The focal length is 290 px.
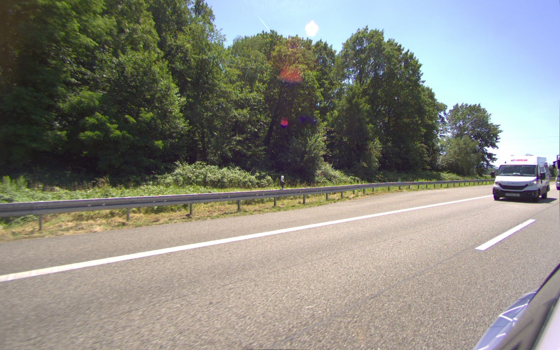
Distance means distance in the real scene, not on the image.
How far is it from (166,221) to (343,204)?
8.02 meters

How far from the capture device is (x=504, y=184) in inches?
646

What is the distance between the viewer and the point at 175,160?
97.7 ft

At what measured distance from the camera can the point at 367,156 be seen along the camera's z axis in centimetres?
4149

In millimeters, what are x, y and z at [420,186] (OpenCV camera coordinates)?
(14085, 1403, 28233)

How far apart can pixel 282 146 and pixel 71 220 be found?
96.3 feet

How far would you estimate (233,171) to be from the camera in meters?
28.8

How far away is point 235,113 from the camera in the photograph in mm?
34140

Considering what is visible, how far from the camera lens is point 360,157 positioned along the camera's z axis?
159 feet

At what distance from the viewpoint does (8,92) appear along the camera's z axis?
18070 mm

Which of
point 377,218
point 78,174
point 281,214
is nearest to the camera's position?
point 377,218

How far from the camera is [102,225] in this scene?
7.47 m

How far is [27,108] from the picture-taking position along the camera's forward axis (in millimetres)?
18291

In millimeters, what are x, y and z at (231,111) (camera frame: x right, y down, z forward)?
(-5295, -6824, 34262)

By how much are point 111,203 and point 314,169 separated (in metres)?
31.2

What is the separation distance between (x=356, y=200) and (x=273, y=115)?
2162 centimetres

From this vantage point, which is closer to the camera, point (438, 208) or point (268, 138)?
point (438, 208)

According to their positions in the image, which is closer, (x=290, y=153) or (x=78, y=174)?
(x=78, y=174)

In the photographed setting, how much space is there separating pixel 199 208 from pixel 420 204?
972 cm

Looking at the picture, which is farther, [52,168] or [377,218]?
[52,168]

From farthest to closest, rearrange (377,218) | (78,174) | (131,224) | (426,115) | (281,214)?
(426,115) > (78,174) > (281,214) > (377,218) > (131,224)

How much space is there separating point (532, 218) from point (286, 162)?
976 inches

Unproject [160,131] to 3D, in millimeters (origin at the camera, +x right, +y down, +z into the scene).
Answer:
(-10089, -3314, 25216)
